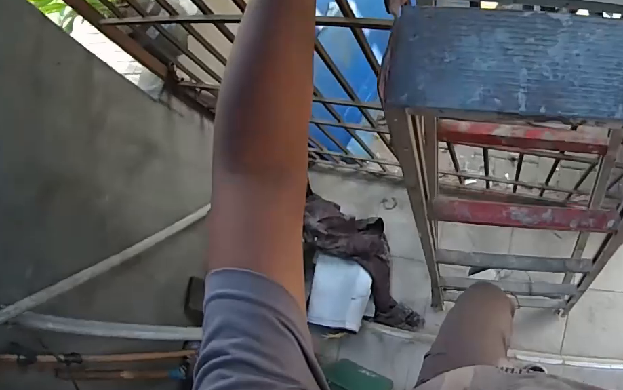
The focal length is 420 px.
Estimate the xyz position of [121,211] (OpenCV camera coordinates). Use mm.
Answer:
(-574, 64, 1154)

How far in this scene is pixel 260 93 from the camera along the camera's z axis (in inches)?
12.75

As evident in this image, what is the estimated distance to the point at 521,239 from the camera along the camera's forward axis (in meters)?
1.53

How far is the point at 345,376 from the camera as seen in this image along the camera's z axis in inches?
54.48

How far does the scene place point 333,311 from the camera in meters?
1.53

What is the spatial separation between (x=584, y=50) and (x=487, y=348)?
57.2 centimetres

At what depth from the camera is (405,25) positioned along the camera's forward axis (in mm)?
355

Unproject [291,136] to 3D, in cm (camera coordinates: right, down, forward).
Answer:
(-1.7, -4.7, 34.1)

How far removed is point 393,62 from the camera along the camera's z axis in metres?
0.35

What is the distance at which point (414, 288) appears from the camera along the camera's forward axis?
1.60 meters

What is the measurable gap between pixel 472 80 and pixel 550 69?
0.225ft

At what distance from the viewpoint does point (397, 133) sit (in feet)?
1.26

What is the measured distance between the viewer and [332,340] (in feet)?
5.05

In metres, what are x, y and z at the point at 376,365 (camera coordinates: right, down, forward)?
(0.204, 0.642, 1.476)
